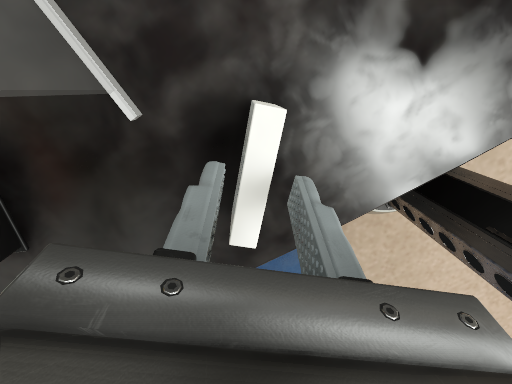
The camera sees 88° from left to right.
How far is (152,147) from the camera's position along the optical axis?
0.198m

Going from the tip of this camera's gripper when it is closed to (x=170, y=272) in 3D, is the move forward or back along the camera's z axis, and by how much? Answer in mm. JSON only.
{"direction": "back", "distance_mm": 92}

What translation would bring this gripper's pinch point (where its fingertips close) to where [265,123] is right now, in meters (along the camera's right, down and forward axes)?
(0.004, -0.033, -0.007)

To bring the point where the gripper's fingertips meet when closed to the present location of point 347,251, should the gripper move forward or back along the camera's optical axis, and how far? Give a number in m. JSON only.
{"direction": "back", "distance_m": 0.054}

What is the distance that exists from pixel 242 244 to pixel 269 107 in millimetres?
86

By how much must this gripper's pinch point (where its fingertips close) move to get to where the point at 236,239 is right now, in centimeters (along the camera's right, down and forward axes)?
(-1.3, 3.5, 1.8)

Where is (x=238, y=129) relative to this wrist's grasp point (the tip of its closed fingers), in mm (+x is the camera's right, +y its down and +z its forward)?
(-14, -42, 43)

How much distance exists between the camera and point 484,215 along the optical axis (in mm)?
673

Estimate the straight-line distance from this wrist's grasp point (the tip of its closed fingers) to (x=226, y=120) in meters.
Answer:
0.066

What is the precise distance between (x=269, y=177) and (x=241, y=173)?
0.017 m

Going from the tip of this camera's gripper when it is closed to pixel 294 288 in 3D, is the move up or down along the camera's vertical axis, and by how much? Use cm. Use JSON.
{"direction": "down", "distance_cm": 2.7}

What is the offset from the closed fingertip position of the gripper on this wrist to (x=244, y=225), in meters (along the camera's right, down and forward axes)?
(-0.008, 0.026, 0.015)

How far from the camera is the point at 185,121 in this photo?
192 millimetres

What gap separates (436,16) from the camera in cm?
17.5

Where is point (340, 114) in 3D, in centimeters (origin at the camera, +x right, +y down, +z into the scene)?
(6.2, -5.7, 19.5)

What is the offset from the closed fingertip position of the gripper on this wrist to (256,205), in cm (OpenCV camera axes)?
(-0.1, 1.3, 1.0)

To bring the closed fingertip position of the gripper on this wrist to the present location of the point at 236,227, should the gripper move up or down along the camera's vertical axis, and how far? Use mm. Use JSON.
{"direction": "down", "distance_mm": 27}

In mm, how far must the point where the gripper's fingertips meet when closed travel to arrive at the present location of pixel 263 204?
16

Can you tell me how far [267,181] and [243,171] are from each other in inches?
0.61

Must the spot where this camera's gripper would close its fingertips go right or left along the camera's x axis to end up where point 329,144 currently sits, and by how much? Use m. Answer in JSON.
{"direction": "right", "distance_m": 0.055}
